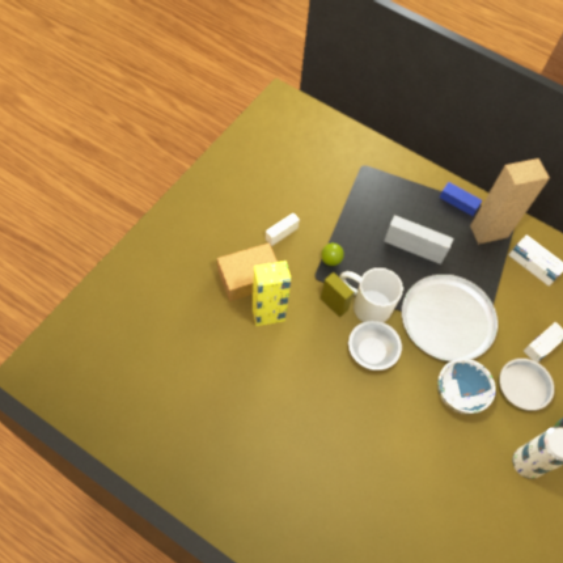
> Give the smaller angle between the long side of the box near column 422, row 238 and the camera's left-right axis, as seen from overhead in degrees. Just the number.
24
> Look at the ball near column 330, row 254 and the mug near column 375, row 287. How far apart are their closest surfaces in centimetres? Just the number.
4.0
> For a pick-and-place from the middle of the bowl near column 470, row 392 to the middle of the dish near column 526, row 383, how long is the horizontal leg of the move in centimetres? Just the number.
11.7
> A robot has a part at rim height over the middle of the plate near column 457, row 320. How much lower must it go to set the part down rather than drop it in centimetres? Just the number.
1.4
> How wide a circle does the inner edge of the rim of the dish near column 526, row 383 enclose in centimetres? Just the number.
8.7
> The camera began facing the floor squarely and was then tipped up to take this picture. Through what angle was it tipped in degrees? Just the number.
29
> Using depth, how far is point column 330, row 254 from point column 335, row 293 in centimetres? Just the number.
9.6
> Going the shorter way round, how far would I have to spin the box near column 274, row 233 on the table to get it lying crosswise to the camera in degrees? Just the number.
39
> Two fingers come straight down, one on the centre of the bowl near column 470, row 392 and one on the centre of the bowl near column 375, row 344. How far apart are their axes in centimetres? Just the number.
16.8
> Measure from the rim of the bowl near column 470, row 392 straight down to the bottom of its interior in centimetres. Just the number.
4.4
